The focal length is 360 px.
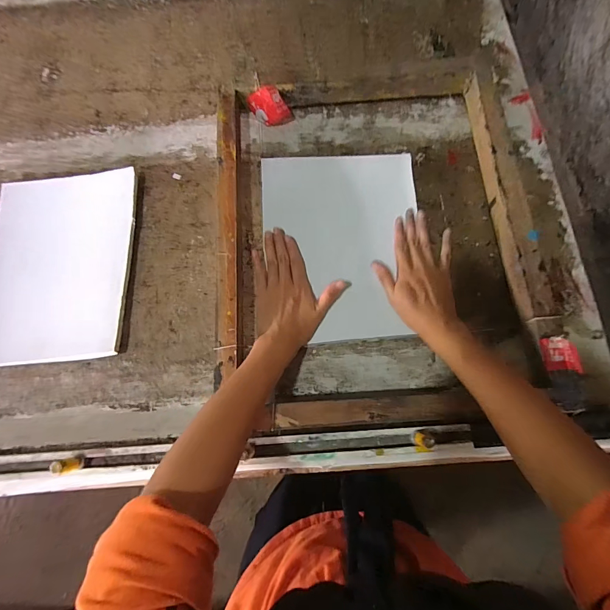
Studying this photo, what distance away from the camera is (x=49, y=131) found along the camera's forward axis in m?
0.566

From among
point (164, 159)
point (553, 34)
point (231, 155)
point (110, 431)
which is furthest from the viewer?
point (553, 34)

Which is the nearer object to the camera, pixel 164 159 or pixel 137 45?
pixel 164 159

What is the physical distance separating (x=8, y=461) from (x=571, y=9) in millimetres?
2147

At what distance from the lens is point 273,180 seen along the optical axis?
508mm

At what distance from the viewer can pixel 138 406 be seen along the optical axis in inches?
17.48

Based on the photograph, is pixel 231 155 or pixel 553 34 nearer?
pixel 231 155

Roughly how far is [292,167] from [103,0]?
52.1 centimetres

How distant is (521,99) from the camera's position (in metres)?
0.561

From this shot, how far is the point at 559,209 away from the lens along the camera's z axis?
19.71 inches

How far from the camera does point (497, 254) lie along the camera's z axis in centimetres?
47.9

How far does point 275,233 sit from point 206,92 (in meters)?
0.299

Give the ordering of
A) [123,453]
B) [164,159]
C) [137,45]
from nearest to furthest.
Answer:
[123,453] < [164,159] < [137,45]

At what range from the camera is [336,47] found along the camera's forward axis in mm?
587

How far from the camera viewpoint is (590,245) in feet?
4.609

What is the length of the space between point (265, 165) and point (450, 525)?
49.27 inches

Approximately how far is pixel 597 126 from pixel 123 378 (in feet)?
5.737

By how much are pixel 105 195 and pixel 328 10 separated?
496mm

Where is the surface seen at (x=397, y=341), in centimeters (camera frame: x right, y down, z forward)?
(11.9, 4.7, 45.7)

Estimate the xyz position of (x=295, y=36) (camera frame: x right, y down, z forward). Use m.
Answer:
(-0.016, -0.455, 0.604)

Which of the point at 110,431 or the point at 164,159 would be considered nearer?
the point at 110,431

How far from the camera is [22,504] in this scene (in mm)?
1232

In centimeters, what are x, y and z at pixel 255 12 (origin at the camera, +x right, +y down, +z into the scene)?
(-8.8, -51.6, 62.7)
